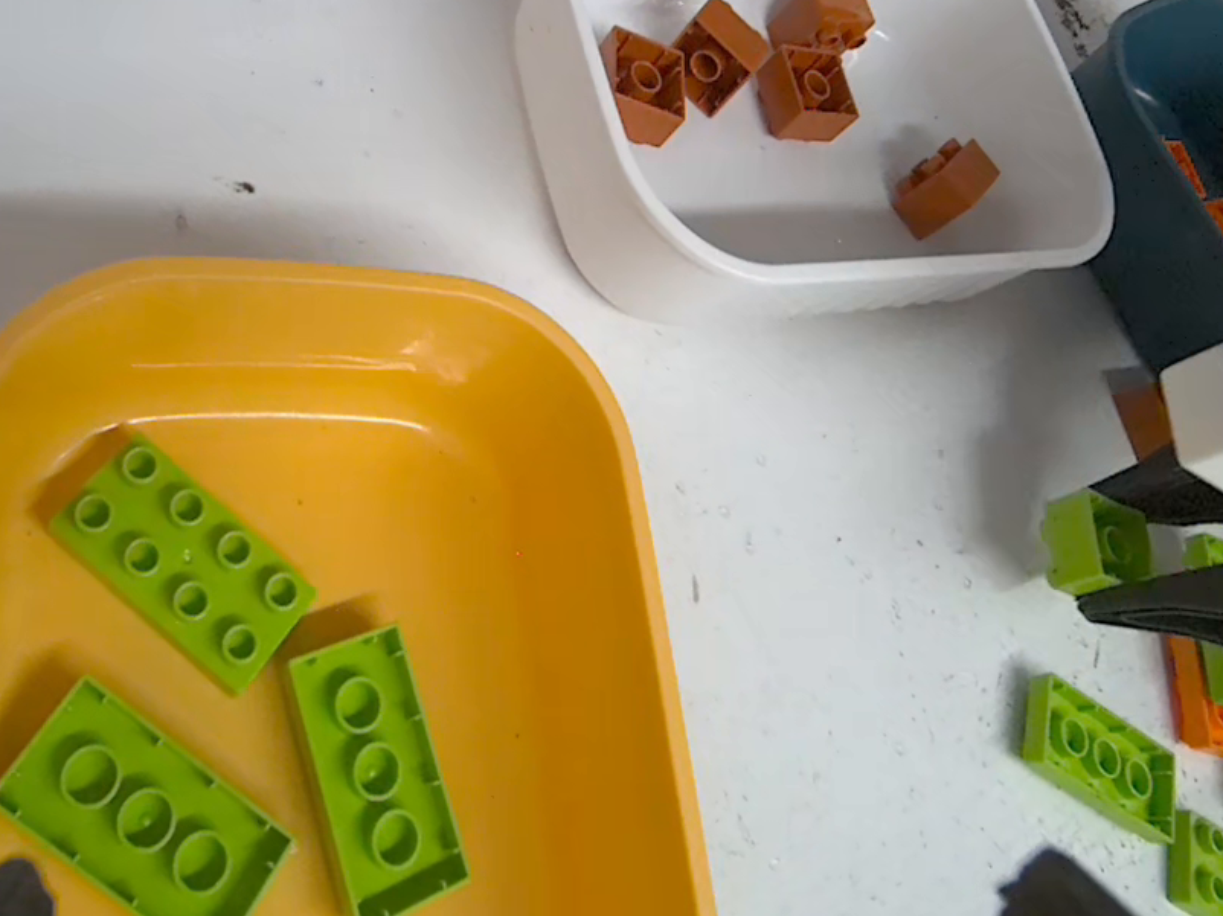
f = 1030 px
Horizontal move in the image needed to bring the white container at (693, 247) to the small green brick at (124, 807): left.
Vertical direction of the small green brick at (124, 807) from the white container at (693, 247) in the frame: down
